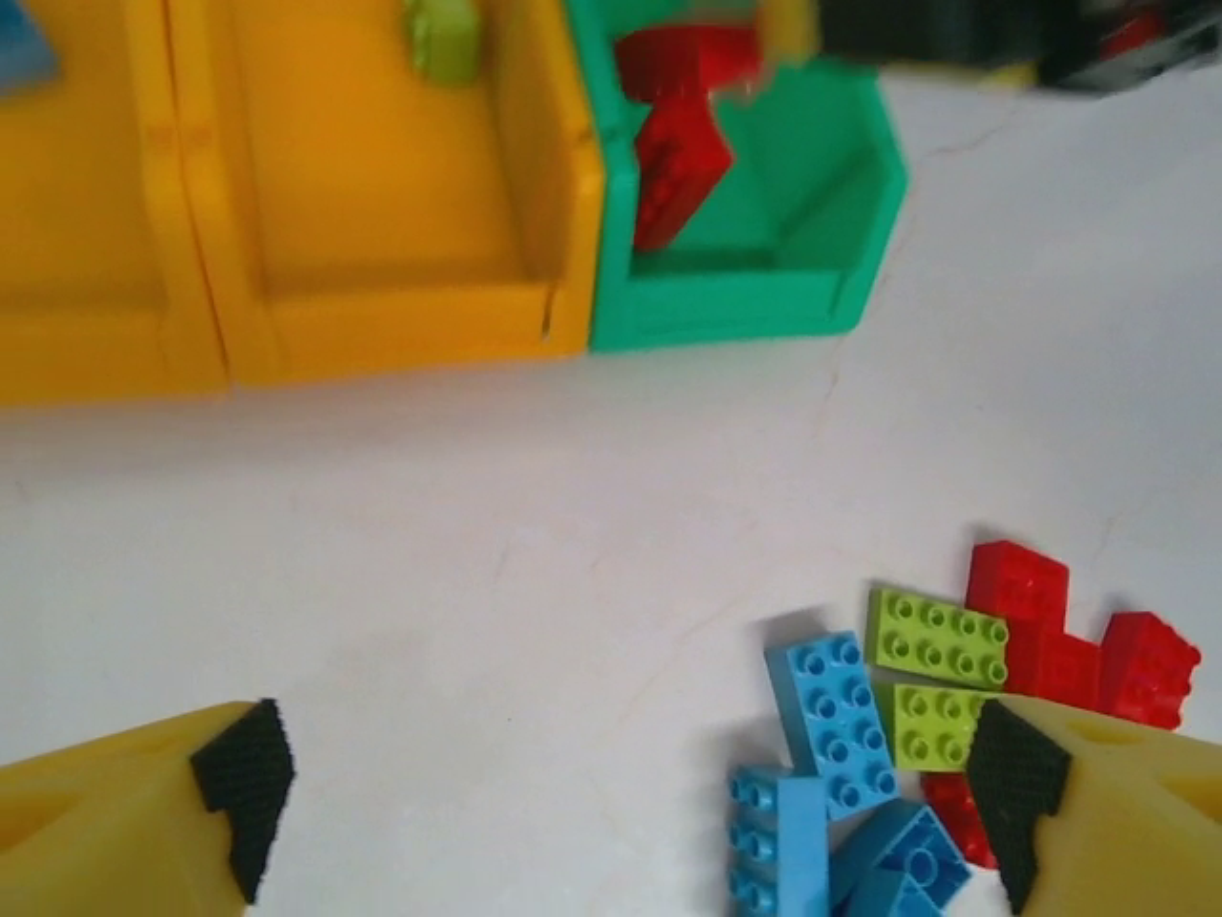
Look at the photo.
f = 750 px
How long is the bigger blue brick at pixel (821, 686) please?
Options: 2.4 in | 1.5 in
2.4 in
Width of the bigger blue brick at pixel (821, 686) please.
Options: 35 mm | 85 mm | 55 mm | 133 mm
35 mm
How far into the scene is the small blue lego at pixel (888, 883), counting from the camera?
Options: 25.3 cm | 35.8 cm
25.3 cm
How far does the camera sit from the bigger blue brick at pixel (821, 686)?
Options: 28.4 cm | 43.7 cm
28.4 cm
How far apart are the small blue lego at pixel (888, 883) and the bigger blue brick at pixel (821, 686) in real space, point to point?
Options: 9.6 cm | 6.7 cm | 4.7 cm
6.7 cm
